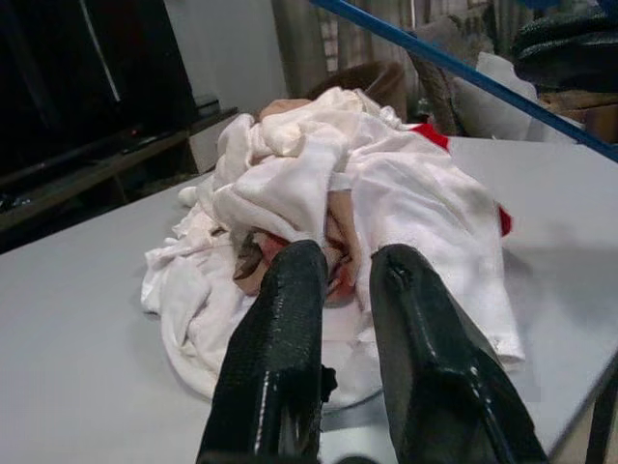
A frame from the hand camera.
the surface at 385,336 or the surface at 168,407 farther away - the surface at 168,407
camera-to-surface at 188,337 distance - 32 cm
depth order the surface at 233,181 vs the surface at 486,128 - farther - the surface at 486,128
